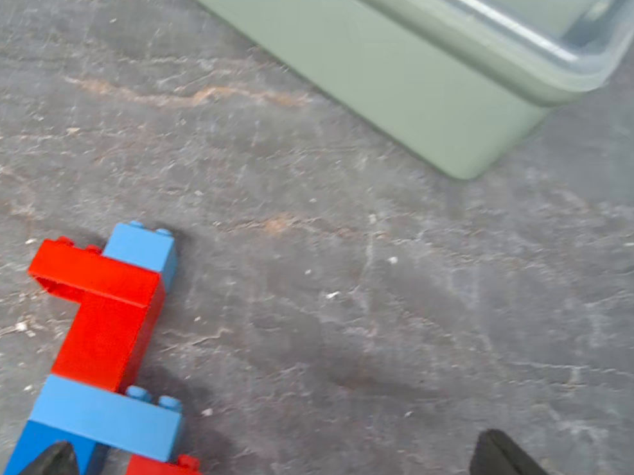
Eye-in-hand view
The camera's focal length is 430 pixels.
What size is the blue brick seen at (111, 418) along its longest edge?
6.5 cm end to end.
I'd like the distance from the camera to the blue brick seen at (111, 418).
Roughly 19.3 cm.
